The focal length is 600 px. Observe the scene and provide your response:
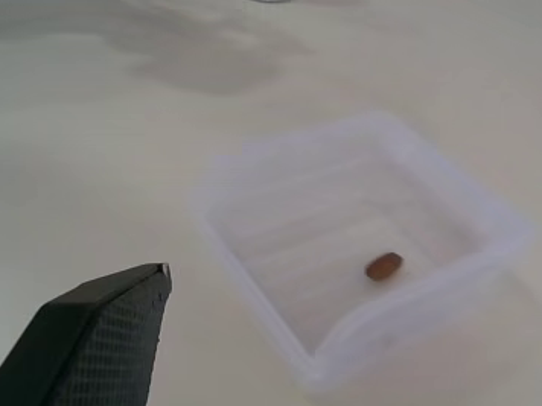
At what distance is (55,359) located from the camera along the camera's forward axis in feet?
0.222

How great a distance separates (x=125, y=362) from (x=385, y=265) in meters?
0.199

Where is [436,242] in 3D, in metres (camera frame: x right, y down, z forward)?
(0.082, 0.019, 0.291)

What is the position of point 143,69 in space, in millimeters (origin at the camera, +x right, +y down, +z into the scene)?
(-80, -86, 399)

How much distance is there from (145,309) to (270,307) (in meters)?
0.147

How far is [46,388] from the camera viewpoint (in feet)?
0.210

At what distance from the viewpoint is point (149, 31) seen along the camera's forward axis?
1.443ft

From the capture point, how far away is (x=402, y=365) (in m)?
0.232

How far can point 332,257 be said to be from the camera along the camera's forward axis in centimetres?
27.9

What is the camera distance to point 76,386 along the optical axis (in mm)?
67

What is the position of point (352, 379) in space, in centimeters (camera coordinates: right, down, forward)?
(3.1, 6.7, 22.6)

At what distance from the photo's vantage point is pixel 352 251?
0.283 metres

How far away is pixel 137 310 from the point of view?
89mm

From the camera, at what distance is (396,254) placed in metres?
0.274

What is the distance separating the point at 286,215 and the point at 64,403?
0.237m
